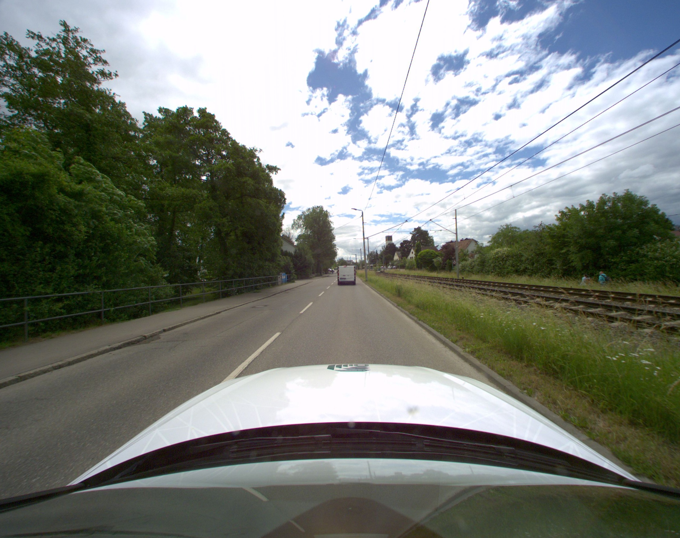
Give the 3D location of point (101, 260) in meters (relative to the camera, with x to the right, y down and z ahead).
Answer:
(-8.22, -0.23, 8.61)

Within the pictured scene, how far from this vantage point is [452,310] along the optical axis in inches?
264

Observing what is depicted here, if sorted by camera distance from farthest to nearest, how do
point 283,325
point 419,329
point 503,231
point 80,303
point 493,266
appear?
point 503,231 → point 493,266 → point 80,303 → point 283,325 → point 419,329

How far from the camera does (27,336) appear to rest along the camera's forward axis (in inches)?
247

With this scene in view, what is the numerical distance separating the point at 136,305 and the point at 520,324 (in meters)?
12.5

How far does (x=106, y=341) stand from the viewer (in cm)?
625

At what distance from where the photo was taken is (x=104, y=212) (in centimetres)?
863

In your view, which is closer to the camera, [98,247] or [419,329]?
[419,329]

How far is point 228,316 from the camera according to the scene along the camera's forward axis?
967 centimetres

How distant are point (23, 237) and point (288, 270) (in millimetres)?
29848

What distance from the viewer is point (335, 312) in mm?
9036

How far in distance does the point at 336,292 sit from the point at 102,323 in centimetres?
1139

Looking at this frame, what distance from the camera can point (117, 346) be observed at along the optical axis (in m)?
5.92

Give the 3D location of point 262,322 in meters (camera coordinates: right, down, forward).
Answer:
(-2.54, 1.67, 7.83)

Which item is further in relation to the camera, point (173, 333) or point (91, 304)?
point (91, 304)

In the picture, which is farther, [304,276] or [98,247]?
[304,276]

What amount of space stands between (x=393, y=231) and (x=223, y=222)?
19961 mm

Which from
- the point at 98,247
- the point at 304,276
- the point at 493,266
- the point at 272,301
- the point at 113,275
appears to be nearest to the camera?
the point at 98,247

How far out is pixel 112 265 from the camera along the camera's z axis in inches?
353

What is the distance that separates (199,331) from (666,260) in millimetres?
27044

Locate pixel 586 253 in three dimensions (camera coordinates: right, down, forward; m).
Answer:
(20.02, -1.13, 21.08)

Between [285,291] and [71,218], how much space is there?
1542cm

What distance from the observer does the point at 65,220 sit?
717 centimetres
